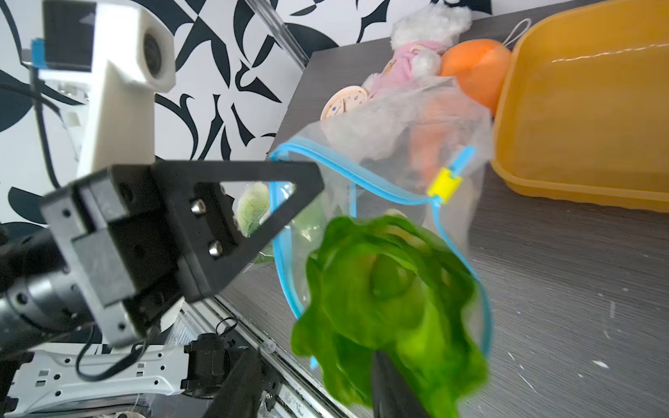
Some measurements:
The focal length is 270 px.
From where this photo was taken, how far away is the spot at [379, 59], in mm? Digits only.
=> 649
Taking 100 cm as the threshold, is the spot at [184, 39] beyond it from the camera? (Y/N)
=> N
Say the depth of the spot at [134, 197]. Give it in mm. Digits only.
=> 107
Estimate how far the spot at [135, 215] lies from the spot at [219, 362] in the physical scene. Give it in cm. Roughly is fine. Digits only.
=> 45
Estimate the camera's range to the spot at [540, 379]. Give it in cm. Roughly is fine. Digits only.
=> 32
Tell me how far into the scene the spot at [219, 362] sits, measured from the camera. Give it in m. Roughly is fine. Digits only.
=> 0.46
